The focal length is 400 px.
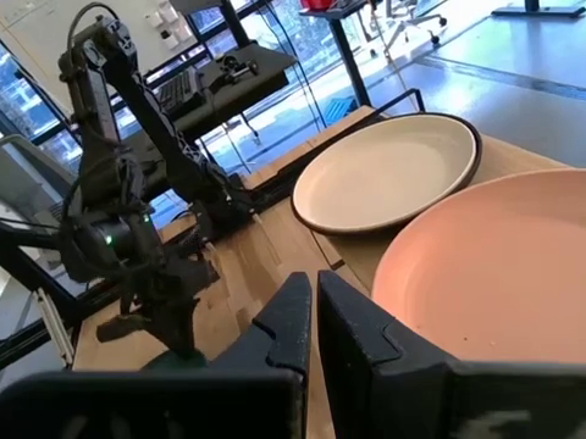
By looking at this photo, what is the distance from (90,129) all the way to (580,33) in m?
3.053

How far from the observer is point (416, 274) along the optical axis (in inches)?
12.24

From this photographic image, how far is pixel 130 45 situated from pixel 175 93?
1.949 feet

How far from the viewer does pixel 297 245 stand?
2.168ft

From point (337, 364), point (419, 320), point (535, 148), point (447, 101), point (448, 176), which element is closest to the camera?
point (337, 364)

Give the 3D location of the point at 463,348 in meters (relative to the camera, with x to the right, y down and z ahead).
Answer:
(0.107, 0.081, 0.253)

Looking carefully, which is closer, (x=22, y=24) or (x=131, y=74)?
(x=131, y=74)

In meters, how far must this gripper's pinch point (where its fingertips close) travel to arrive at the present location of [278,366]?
0.051

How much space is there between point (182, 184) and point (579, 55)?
8.606 feet

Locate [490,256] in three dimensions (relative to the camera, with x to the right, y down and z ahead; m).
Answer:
(0.143, 0.027, 0.294)

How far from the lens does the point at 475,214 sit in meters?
0.314

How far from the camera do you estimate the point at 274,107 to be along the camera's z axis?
3.547 meters

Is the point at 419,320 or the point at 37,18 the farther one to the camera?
the point at 37,18

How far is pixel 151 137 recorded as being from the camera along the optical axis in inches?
25.75

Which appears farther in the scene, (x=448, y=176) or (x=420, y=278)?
(x=448, y=176)

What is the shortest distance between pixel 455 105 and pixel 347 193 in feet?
7.876

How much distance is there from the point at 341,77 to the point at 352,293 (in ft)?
11.703

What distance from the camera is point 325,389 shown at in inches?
17.47

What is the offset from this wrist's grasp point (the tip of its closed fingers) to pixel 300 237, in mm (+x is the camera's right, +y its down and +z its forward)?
(8, 11, 564)

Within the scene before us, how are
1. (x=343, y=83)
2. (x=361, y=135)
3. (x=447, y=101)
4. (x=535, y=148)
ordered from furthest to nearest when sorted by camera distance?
(x=343, y=83), (x=447, y=101), (x=535, y=148), (x=361, y=135)

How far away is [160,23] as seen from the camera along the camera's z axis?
287.1cm

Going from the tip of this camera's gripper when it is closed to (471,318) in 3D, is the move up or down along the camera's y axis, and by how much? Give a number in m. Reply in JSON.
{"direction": "down", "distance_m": 0.047}

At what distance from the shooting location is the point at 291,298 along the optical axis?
86 mm

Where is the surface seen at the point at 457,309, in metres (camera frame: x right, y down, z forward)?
(0.113, 0.062, 0.277)

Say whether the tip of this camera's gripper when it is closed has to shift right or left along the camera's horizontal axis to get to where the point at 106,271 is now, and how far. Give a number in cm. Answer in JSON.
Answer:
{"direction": "left", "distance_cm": 20.8}

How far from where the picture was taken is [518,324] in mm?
249

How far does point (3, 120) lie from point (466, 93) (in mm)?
3527
